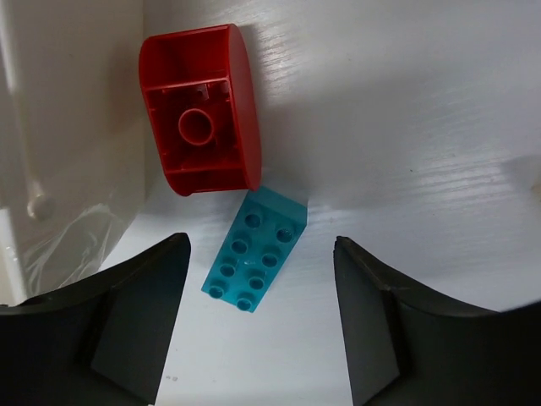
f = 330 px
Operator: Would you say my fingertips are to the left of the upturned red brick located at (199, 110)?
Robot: No
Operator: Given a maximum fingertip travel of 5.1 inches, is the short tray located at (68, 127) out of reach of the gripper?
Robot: No
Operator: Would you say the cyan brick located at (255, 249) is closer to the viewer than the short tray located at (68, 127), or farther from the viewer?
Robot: Farther
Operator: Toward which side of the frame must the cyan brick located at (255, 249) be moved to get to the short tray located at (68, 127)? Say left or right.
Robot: Left
